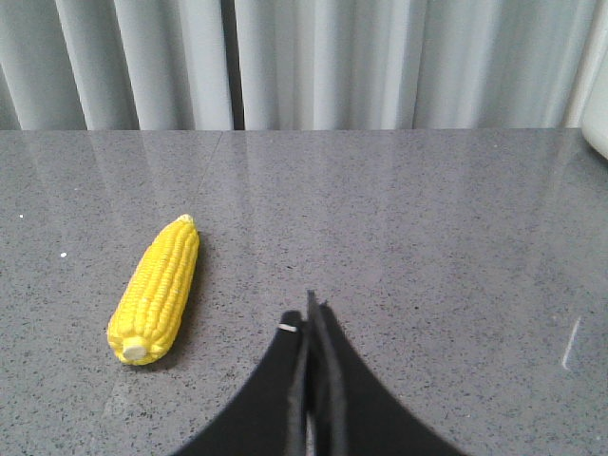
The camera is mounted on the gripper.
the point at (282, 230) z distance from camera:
20.2 inches
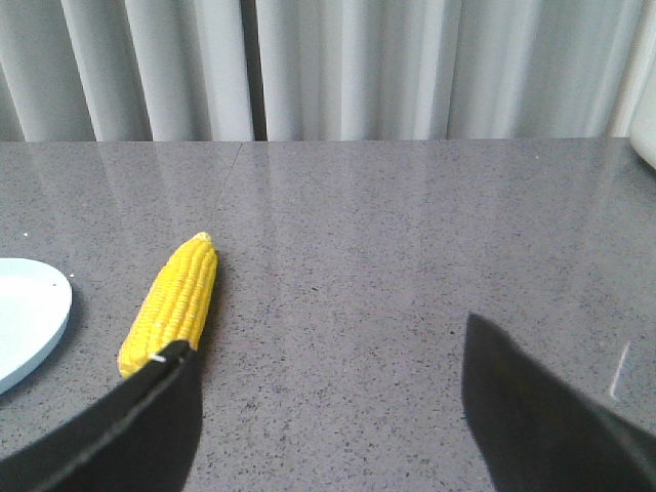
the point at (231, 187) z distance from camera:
24.9 inches
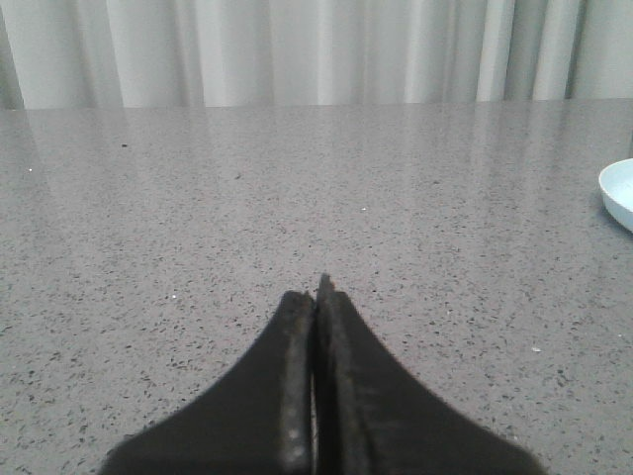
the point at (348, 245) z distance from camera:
12.8 inches
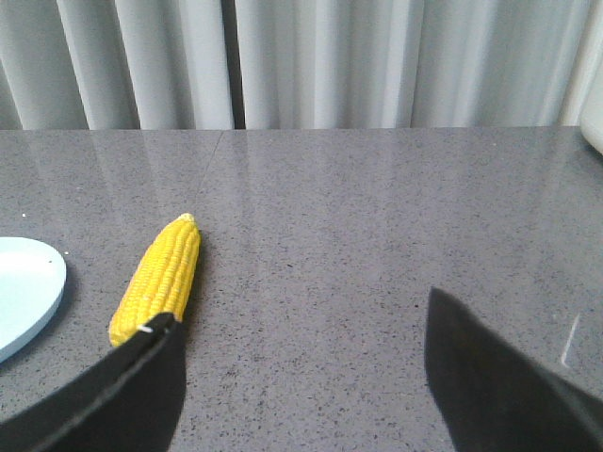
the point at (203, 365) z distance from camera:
14.0 inches
